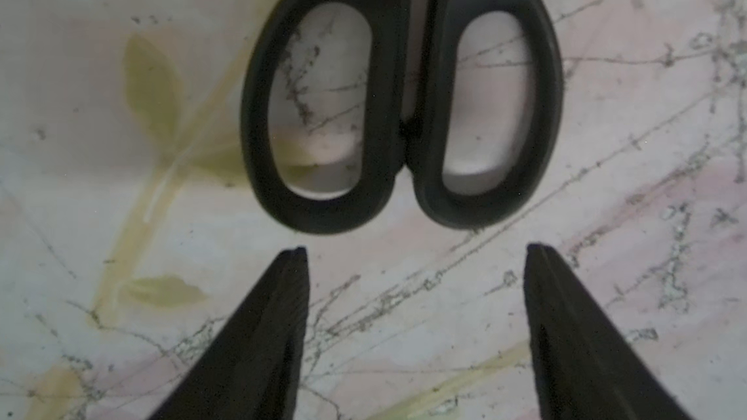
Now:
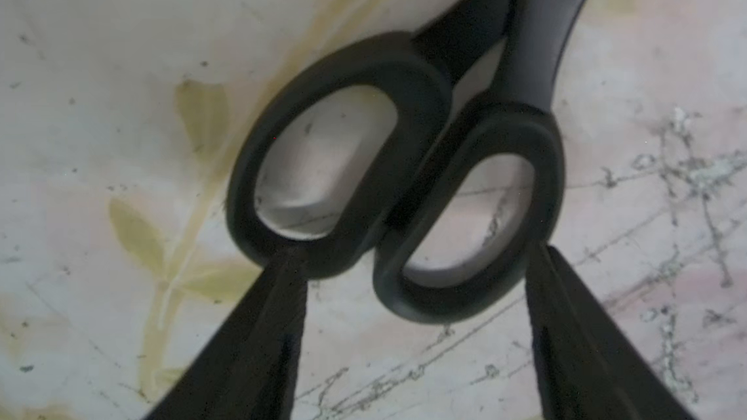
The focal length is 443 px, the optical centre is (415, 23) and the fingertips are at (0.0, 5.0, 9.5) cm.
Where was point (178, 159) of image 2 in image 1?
out of view
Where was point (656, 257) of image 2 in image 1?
[689, 147]
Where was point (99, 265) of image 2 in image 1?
[90, 127]
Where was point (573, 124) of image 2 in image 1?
out of view
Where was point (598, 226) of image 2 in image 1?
[647, 108]
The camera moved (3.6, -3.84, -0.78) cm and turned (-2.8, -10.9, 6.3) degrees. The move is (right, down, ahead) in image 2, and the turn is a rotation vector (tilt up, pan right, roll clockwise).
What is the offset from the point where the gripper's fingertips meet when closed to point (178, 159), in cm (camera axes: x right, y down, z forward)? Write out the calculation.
In image 1: out of view, so can't triangulate
Depth: about 10.5 cm
Right of the camera: about -5.6 cm
Down from the camera: about 3.0 cm
Offset = (right, down, depth) - fingertips = (-5.6, 3.0, 10.5) - (0.0, 5.0, 9.5) = (-5.6, -2.0, 1.0) cm
Between the fingers? no
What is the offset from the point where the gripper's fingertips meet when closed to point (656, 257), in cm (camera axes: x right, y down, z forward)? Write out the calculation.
In image 1: (689, 147)
Lens distortion: small
Corrected for the turn = (689, 147) rotated by (2.8, 10.9, -6.3) degrees = (832, 101)
Parallax in x = 832 - 656 = 176 px
Pixels from centre = 832 - 415 = 417 px
Depth = (focal length * move right - pixels from centre * move ahead) / parallax = (443 * 3.6 - 417 * (-0.78)) / 176 = (1594.8 - (-325.26)) / 176 = 1920.06 / 176 = 10.9 cm
Right of the camera: about 6.0 cm
Down from the camera: about 5.4 cm
Offset = (right, down, depth) - fingertips = (6.0, 5.4, 10.9) - (0.0, 5.0, 9.5) = (6.0, 0.4, 1.4) cm
Between the fingers? no
